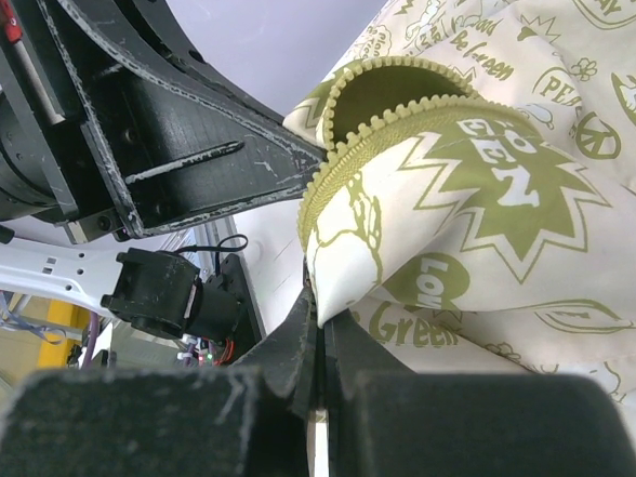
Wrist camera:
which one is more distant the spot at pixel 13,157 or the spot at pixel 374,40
spot at pixel 374,40
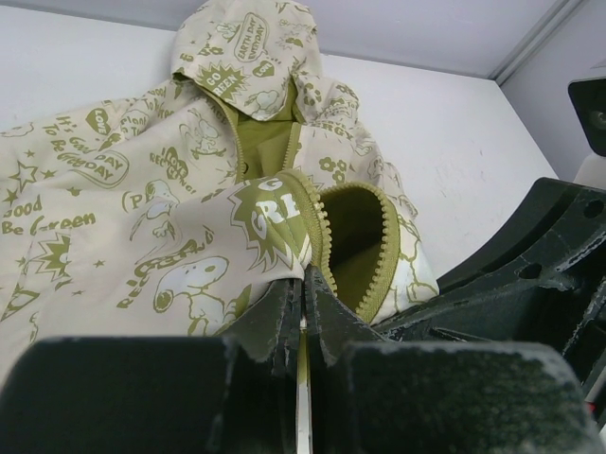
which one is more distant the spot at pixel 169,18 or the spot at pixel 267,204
spot at pixel 169,18
